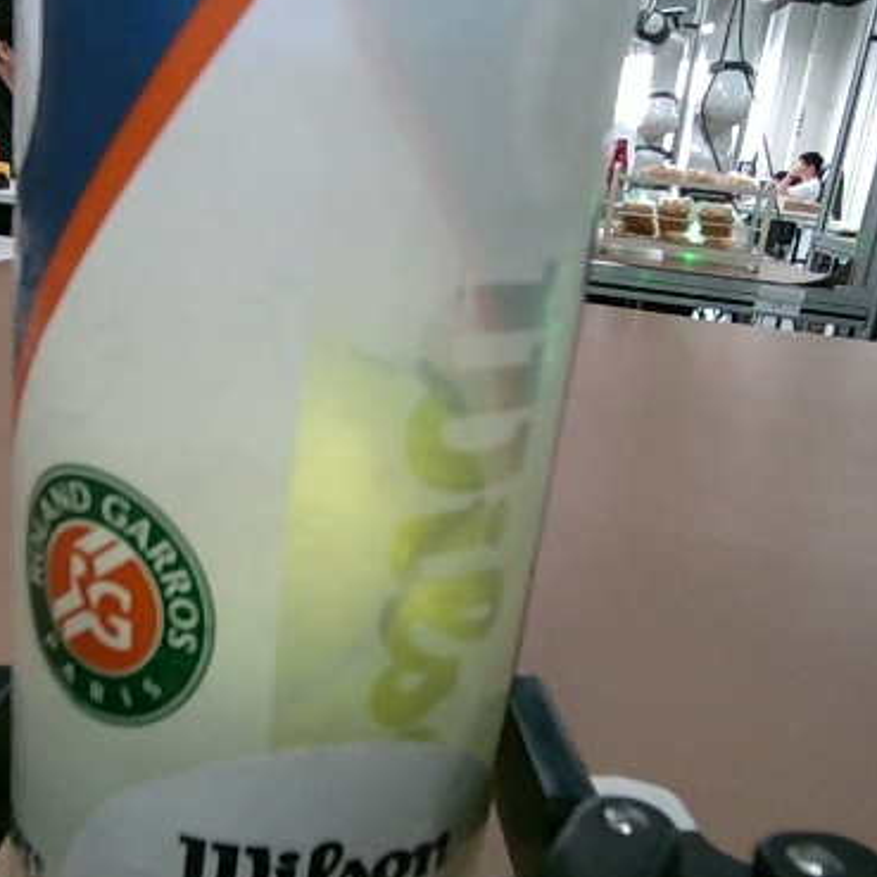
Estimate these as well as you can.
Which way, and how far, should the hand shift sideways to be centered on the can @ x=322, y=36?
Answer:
11 millimeters to the right
